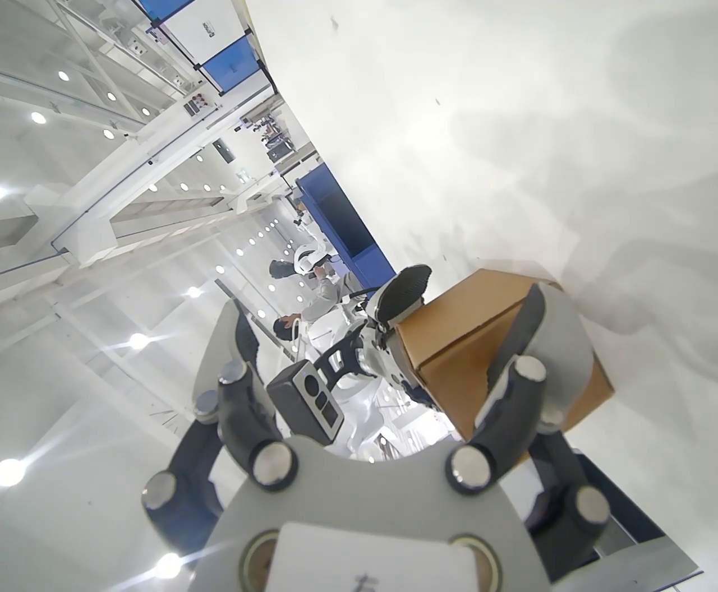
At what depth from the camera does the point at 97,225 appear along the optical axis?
12.060 ft

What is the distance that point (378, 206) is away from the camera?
39.1 centimetres

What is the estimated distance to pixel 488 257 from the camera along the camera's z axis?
185 millimetres

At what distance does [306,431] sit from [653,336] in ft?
0.722

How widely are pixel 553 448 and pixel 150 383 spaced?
16.316 ft

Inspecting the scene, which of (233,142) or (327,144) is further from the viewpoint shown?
(233,142)

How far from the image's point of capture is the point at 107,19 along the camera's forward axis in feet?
10.863

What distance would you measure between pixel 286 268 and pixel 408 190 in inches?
98.93

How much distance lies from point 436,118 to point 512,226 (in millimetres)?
70

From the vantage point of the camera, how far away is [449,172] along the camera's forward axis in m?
0.162

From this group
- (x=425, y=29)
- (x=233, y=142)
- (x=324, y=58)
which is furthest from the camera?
(x=233, y=142)

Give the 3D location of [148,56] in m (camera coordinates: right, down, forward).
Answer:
(-3.660, -3.784, 4.008)

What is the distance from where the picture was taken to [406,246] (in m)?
0.390

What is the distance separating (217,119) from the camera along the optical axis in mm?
4272

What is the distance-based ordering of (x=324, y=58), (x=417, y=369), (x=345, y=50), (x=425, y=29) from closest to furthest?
(x=425, y=29)
(x=417, y=369)
(x=345, y=50)
(x=324, y=58)

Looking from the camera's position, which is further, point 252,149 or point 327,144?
point 252,149

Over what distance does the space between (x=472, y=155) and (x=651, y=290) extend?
0.302 feet

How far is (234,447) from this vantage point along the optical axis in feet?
0.206

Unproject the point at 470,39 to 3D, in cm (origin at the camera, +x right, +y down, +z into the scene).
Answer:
(3.7, -8.8, 9.2)

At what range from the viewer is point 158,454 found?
10.880 ft

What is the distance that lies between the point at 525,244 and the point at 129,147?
5.629 metres

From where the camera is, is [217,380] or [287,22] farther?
[287,22]

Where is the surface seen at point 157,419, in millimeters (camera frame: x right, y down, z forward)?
(-2952, 1921, 3545)
